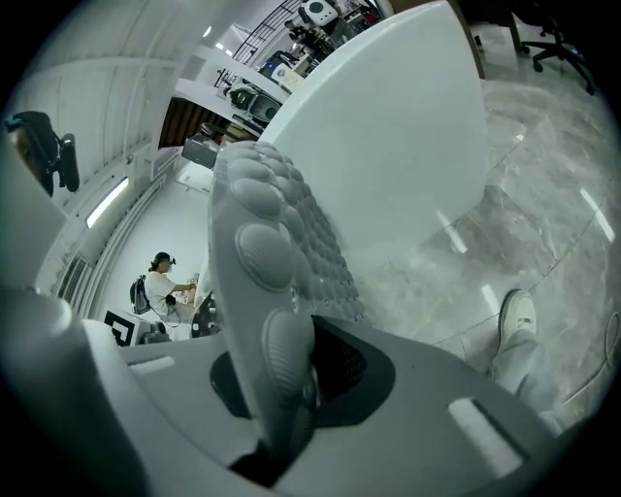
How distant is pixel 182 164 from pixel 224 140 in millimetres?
3046

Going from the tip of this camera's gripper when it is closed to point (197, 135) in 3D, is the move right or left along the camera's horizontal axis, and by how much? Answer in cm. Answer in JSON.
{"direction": "left", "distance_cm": 254.7}

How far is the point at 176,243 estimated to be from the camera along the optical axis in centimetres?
266.1

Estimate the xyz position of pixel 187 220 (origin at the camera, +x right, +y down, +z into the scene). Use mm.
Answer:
(-3171, -601, 3110)

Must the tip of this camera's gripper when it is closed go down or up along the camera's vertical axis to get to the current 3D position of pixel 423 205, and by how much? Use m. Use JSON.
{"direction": "up", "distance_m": 0.181}

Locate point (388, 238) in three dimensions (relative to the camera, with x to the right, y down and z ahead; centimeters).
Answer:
(28.5, -2.1, 50.0)

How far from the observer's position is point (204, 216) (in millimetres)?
3510

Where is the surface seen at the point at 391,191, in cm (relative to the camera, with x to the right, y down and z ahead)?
(26.6, -17.3, 43.4)

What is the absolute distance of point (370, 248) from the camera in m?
0.549

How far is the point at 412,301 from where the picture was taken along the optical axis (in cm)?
43.5

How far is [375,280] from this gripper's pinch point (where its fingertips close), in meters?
0.546

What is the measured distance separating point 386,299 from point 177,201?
192.81 inches

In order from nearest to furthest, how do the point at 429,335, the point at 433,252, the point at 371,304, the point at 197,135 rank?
the point at 429,335 < the point at 433,252 < the point at 371,304 < the point at 197,135

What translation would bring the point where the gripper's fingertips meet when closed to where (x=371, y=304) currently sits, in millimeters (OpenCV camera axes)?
(252, 192, 440)

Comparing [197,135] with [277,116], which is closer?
[277,116]

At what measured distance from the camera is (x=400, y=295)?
47.6 centimetres

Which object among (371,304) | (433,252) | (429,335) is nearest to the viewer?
(429,335)

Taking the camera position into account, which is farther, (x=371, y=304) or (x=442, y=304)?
(x=371, y=304)

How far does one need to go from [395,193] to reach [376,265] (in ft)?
0.962

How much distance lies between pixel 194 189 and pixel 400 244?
5267 millimetres

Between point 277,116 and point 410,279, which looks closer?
point 410,279

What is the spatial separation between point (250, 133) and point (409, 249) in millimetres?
3283

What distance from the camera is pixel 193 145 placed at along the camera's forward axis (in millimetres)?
2268

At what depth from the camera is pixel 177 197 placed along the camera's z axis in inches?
123.11

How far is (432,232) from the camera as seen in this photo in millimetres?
444

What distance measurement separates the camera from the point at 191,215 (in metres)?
3.262

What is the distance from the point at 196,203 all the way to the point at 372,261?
15.624 feet
